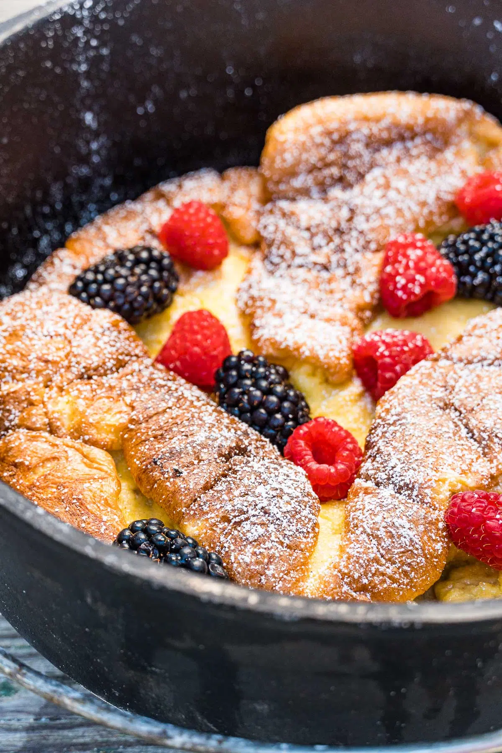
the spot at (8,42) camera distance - 34.9 cm
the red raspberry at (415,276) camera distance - 34.3 cm
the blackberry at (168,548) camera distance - 27.1 cm
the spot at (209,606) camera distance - 23.0 cm
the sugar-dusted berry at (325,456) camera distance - 31.7 cm
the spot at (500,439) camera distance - 30.3 cm
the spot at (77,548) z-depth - 23.5 cm
